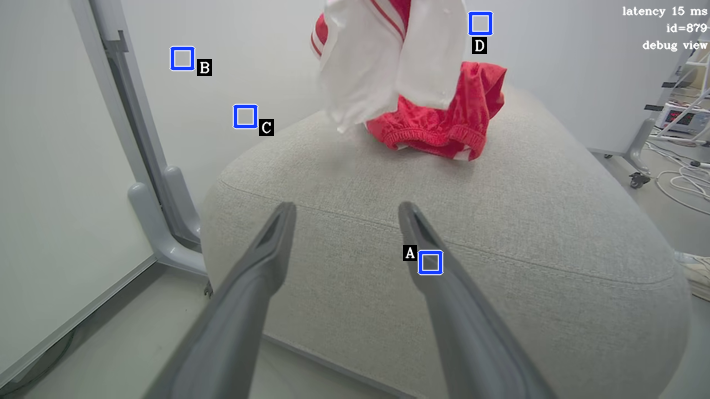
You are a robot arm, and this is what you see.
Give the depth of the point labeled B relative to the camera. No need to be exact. 55 centimetres.
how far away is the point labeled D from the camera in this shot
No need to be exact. 111 centimetres.
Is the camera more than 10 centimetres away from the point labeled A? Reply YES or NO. NO.
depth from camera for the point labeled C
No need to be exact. 76 centimetres.
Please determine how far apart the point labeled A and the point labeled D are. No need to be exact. 136 centimetres.
